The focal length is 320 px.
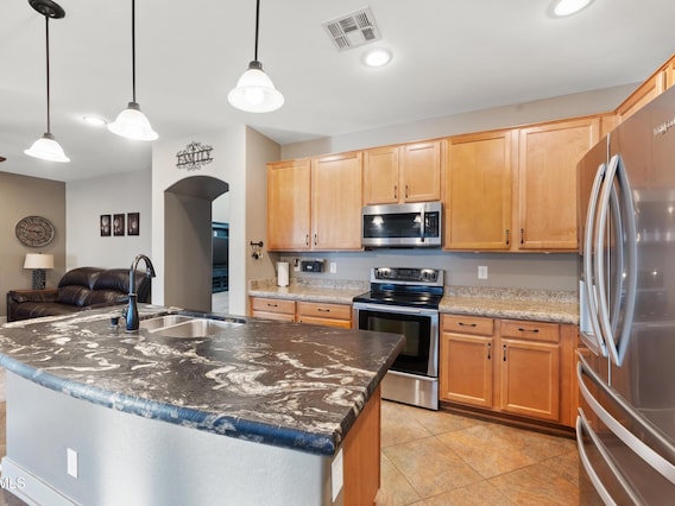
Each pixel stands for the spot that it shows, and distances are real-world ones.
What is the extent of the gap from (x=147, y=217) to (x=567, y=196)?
5807 mm

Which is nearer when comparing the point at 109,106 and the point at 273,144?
the point at 109,106

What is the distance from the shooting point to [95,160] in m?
4.88

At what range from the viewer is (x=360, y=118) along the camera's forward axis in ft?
11.2

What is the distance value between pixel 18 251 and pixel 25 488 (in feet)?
19.6

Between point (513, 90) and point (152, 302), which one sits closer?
point (513, 90)

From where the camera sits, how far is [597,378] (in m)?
1.42

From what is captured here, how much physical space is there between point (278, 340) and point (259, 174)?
2.68 metres

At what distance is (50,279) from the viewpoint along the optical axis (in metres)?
5.99

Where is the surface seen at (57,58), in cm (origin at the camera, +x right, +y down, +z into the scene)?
(-209, -145, 226)

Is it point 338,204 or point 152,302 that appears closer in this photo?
point 338,204

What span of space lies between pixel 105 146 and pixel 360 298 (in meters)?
4.12

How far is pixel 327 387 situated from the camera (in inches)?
39.9

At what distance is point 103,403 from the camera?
3.12 feet

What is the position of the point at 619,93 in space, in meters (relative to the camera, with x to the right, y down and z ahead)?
(2.32, -1.32, 2.77)

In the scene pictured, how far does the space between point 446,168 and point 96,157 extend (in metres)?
5.06

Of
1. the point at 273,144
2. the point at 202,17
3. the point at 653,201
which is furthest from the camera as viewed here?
the point at 273,144

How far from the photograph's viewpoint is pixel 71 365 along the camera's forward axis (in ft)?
3.78

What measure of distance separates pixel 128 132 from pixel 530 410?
3338 millimetres

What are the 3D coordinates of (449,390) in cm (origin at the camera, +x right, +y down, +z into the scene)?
(93, 115, 273)

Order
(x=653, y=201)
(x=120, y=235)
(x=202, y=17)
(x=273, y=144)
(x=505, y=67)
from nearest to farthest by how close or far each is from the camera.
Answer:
(x=653, y=201), (x=202, y=17), (x=505, y=67), (x=273, y=144), (x=120, y=235)

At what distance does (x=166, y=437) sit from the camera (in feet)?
3.76

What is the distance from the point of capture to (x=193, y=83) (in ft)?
8.72
